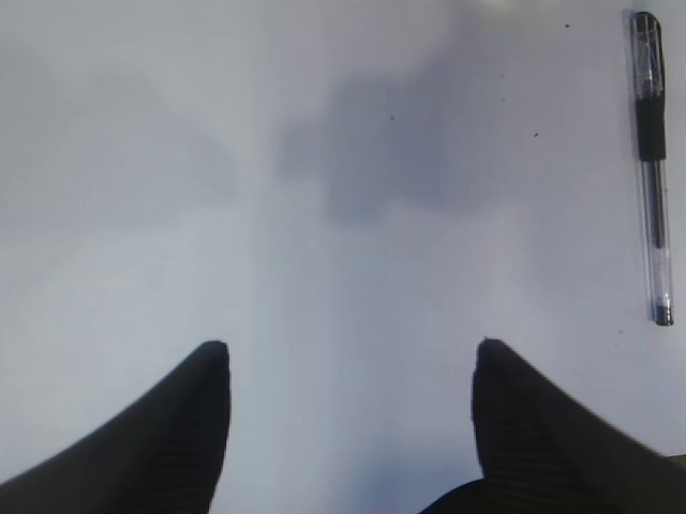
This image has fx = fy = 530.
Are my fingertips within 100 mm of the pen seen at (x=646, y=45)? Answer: No.
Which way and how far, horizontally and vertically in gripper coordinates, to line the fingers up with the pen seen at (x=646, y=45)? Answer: 139 mm to the right / 68 mm up.
